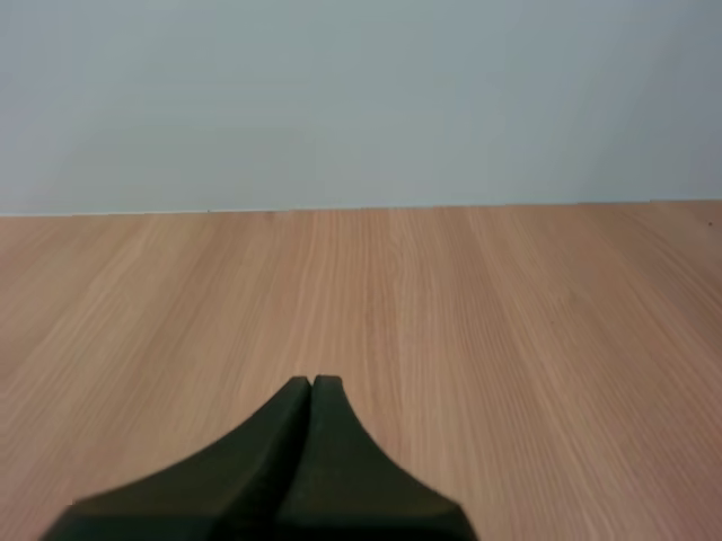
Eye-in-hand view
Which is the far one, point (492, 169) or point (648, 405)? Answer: point (492, 169)
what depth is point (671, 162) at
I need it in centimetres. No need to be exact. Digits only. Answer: 45
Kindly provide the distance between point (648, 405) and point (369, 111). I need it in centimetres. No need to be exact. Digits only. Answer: 33
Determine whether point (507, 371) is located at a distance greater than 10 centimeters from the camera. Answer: yes
